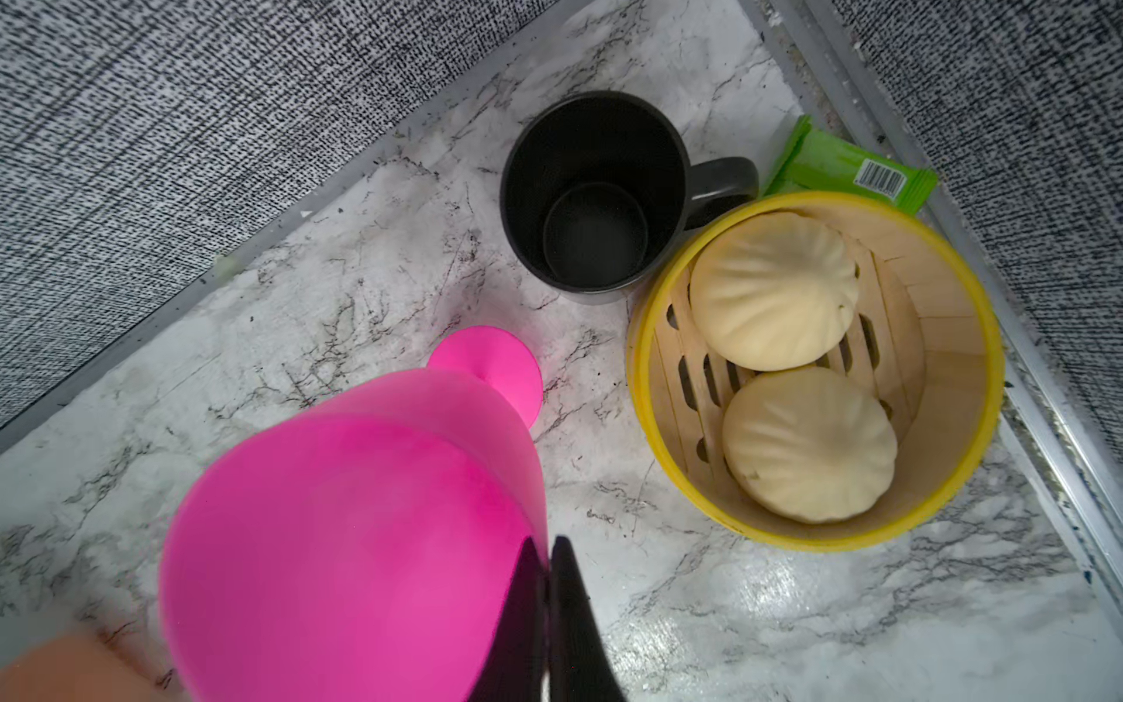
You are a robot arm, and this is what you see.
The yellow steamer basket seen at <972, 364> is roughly 161 mm across.
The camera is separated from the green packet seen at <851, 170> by 228 mm.
